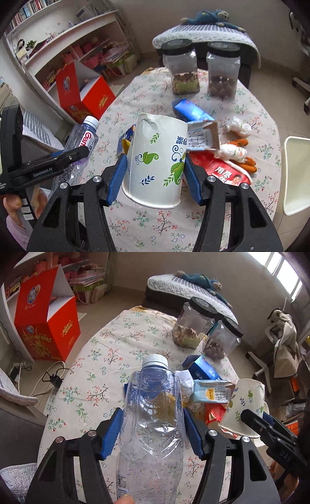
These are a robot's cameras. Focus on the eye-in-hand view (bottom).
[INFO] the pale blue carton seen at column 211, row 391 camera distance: 10.1 inches
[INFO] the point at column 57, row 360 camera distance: 19.9 inches
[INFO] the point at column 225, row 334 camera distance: 12.5 inches
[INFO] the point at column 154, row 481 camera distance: 2.6 inches
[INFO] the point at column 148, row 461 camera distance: 2.9 inches
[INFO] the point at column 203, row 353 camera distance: 16.3 inches
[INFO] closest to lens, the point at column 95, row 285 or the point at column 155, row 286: the point at column 155, row 286
